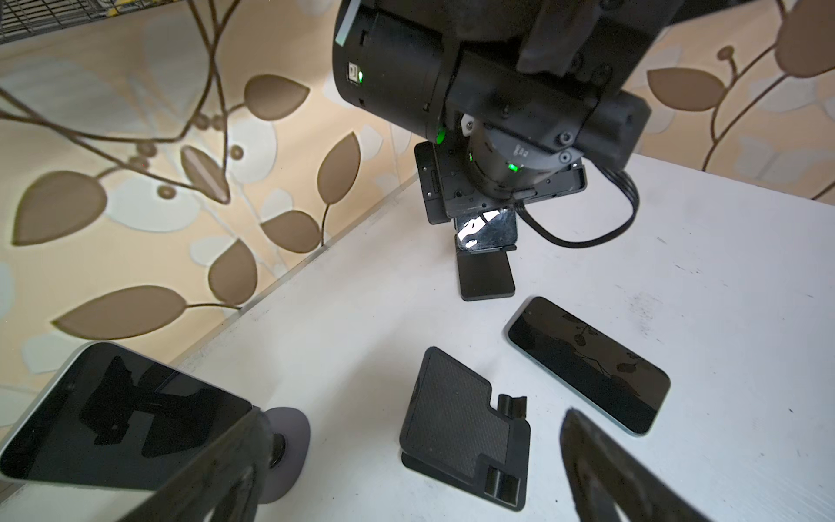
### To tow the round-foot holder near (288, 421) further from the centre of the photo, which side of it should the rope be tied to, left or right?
left

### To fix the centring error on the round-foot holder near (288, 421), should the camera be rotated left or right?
left

